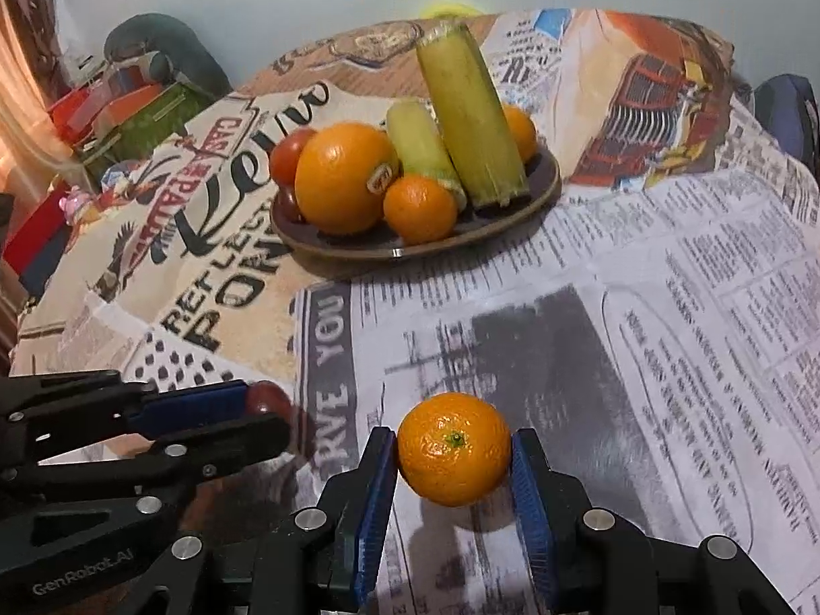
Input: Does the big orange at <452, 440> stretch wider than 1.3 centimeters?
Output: yes
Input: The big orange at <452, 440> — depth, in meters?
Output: 0.107 meters
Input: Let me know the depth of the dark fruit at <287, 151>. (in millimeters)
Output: 242 millimeters
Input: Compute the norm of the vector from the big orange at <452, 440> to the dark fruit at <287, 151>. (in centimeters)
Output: 23.0 centimeters
